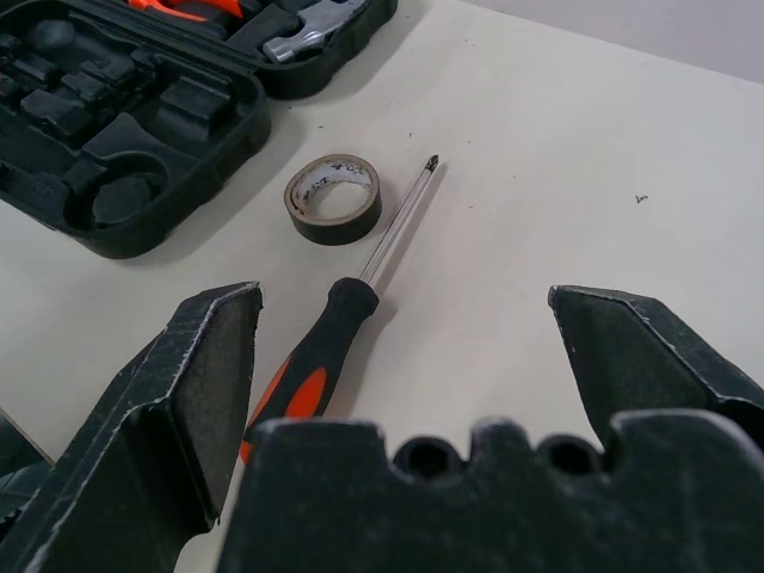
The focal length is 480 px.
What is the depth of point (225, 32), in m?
0.316
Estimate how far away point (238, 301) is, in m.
0.085
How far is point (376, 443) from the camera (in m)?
0.051
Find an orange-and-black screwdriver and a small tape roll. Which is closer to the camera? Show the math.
Orange-and-black screwdriver: pixel (301, 388), depth ≈ 20.1 cm
Small tape roll: pixel (332, 170), depth ≈ 26.4 cm
Compare the depths: 20.1 < 26.4
Closer: orange-and-black screwdriver
